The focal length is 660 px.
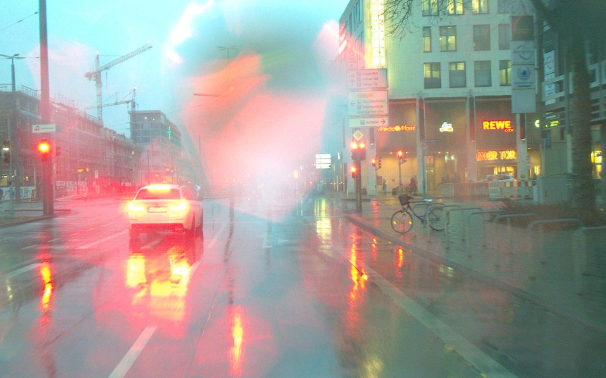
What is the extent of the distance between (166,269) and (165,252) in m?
0.43

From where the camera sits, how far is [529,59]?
97.2 ft

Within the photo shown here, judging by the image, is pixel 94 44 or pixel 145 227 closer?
pixel 145 227

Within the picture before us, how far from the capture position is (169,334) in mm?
6959

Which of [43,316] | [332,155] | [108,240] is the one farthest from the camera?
[332,155]

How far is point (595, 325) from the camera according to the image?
7.45 metres

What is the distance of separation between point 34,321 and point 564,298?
1123 inches

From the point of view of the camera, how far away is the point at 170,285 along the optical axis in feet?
59.0

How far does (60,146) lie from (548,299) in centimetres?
2798

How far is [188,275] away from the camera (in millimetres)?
18184

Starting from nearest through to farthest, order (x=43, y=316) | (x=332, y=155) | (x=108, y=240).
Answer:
(x=108, y=240)
(x=43, y=316)
(x=332, y=155)

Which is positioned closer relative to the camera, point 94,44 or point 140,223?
point 140,223

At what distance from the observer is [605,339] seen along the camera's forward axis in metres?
6.79

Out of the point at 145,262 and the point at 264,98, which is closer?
the point at 145,262

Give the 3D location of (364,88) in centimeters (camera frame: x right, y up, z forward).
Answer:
(305, 479, 3304)

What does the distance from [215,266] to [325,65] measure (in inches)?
671

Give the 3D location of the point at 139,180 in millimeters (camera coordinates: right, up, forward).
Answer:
(-4517, 212, 18092)

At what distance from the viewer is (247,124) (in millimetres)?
33000

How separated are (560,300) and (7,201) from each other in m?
28.9

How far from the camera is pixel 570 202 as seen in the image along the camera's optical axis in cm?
2102

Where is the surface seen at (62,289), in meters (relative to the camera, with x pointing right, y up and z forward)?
(-11.85, -4.73, 32.20)

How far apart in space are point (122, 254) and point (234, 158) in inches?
1746

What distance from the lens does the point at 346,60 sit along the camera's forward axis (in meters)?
33.1
